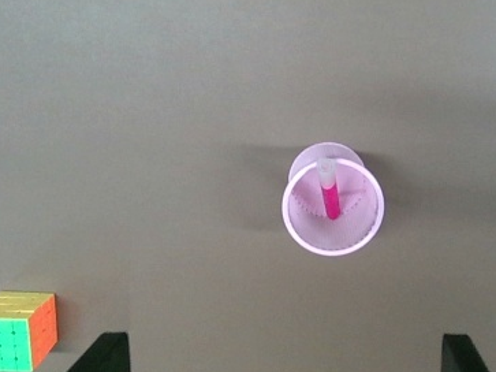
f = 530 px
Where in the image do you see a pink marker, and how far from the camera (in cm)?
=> 328,194, 49.9 centimeters
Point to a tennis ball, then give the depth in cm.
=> Not visible.
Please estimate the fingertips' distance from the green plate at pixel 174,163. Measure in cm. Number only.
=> Not visible.
